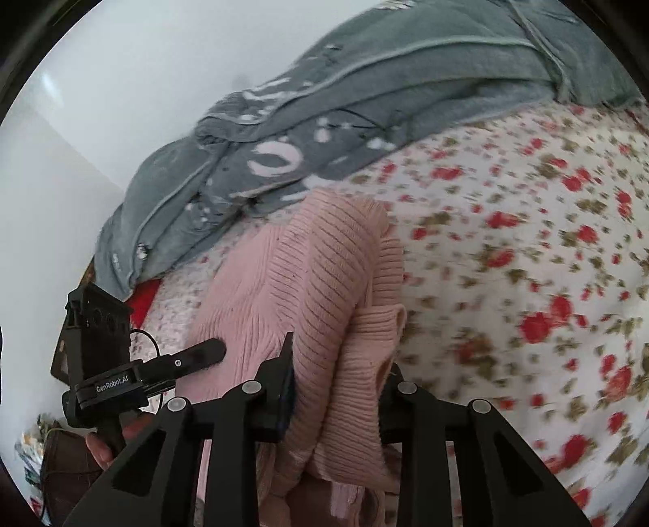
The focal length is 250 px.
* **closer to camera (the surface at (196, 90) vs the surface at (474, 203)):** surface at (474, 203)
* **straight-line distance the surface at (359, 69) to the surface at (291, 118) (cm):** 13.5
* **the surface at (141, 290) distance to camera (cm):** 79.6
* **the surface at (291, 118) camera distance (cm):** 33.1
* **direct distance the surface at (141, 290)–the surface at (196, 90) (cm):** 76.3
